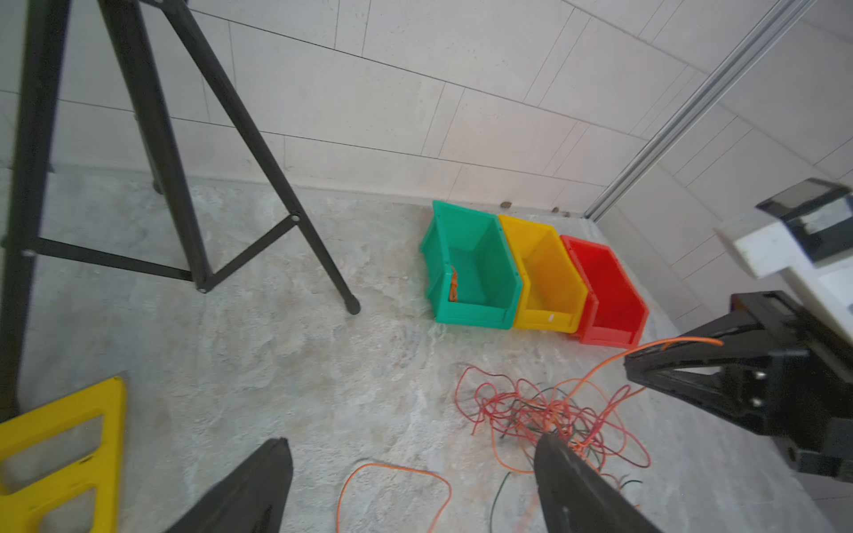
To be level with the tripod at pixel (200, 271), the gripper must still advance 8.5 in.
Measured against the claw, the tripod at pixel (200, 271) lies left.
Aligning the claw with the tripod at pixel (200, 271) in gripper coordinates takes 8.7 in left and 1.7 in down.
